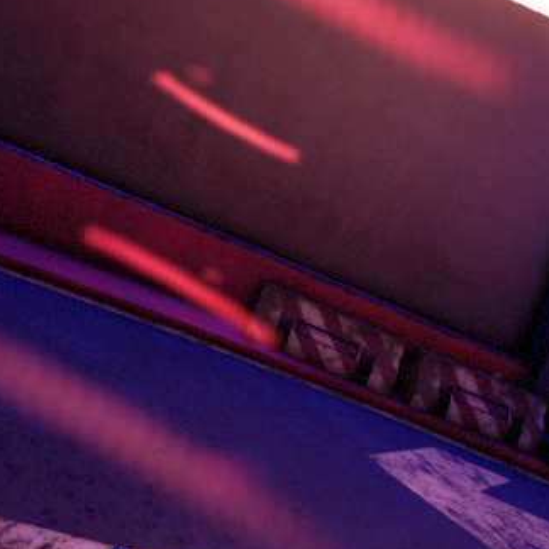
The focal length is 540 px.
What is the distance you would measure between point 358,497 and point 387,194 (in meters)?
6.49

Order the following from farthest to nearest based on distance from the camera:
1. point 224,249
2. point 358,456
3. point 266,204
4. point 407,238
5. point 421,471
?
point 407,238 > point 266,204 > point 224,249 > point 421,471 > point 358,456

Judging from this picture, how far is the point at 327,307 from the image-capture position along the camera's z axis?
939 cm

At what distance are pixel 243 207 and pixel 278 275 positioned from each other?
4.62 ft

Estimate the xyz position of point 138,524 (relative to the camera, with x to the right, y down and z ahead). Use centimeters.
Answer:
(-84, 147, 346)

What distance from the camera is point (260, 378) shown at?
7522mm

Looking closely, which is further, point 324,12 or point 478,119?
point 478,119

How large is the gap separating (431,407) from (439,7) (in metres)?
7.21

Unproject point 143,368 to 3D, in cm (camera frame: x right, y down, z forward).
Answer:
(-143, 96, 587)

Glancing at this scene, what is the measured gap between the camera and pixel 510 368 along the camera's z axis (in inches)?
435

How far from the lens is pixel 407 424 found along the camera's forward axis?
348 inches

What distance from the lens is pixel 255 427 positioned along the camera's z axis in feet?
19.1

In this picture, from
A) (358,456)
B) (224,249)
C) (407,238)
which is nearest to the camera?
(358,456)

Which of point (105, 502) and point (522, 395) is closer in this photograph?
point (105, 502)

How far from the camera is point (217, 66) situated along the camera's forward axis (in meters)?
9.30

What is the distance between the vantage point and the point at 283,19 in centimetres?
948

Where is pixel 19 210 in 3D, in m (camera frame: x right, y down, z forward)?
(-4.13, -1.03, 8.26)

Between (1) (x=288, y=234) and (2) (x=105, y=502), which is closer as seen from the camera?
(2) (x=105, y=502)

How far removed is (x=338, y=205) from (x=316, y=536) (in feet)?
22.8

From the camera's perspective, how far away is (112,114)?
8.90 m

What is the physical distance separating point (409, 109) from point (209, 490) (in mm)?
8388

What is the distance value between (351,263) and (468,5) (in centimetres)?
543

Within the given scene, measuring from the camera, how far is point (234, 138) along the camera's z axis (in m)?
9.72
